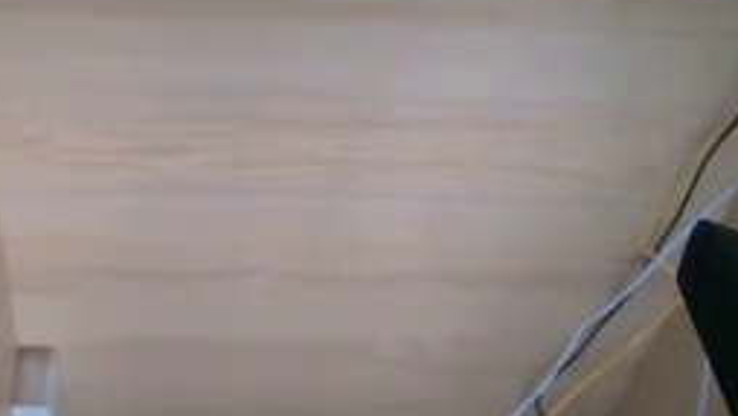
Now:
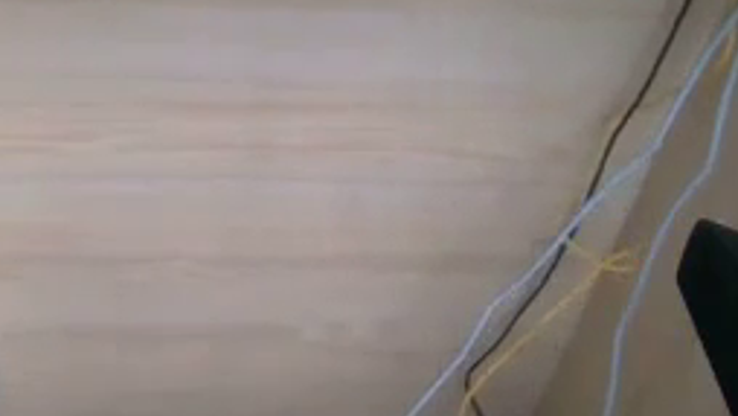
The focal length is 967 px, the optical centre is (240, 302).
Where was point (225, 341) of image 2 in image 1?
[298, 358]
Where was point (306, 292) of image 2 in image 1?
[384, 309]
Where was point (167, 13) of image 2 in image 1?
[270, 30]
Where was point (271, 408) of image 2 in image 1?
out of view
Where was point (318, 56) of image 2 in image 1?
[418, 74]
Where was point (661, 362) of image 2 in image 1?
out of view
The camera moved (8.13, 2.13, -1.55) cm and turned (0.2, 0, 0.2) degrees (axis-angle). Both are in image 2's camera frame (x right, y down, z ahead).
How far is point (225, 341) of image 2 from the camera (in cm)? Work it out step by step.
Match in image 1: (298, 358)
Lens distortion: small
Corrected for the turn = (298, 358) rotated by (-0.2, 0, -0.2) degrees = (298, 361)
Disparity in x = 298 - 225 = 73 px
Pixels from centre = 298 - 240 = 58 px
Depth = (focal length * move right - pixels from centre * move ahead) / disparity = (967 * 8.13 - 58 * (-1.55)) / 73 = (7861.71 - (-89.9)) / 73 = 7951.61 / 73 = 108.9 cm
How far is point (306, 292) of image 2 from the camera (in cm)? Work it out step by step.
Match in image 1: (384, 309)
Lens distortion: small
Corrected for the turn = (384, 309) rotated by (-0.2, 0, -0.2) degrees = (384, 312)
Disparity in x = 384 - 306 = 78 px
Pixels from centre = 384 - 240 = 144 px
Depth = (focal length * move right - pixels from centre * move ahead) / disparity = (967 * 8.13 - 144 * (-1.55)) / 78 = (7861.71 - (-223.2)) / 78 = 8084.91 / 78 = 103.7 cm
